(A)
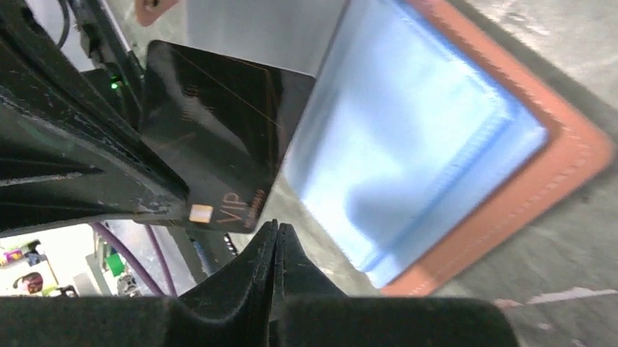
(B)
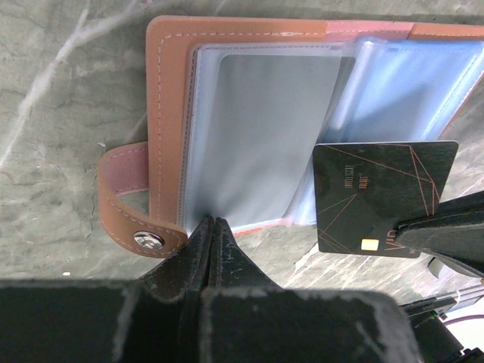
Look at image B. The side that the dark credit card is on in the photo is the right.
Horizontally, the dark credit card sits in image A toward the left.
